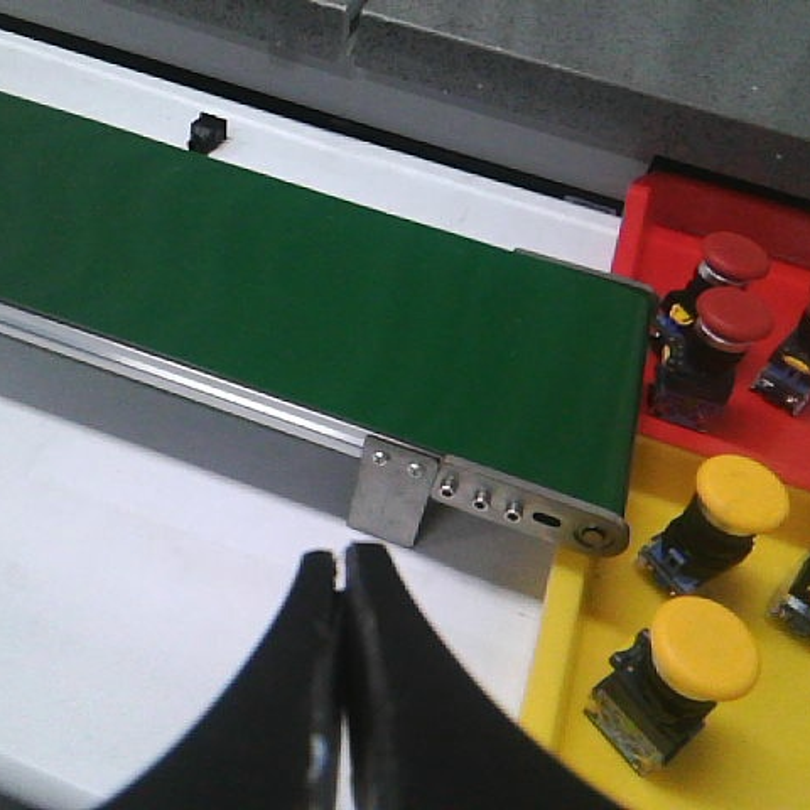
Input: If this photo were printed as a transparency, would the red button near (734, 257) appear on the left or right when viewed face-up?
Output: right
Input: If they were matching objects, which would take up more pixels in this wrist-camera shot, the red button near (734, 257) or the yellow button near (704, 650)?
Output: the yellow button
Input: If a waterline drawn on the image rose steadily from its bottom edge, which of the yellow button near (704, 650) or the red button near (734, 257) would it reach last?
Output: the red button
Input: If the photo were flipped upside down, which of the yellow button near (704, 650) or the red button near (734, 257) would end up nearer the bottom edge?
Output: the red button
Input: Viewed in portrait after a clockwise quarter-turn, does the red button near (734, 257) lie toward the bottom or top?
Output: bottom
Input: When painting this scene from back to front, would the yellow button near (704, 650) be painted after the red button near (734, 257)?
Output: yes
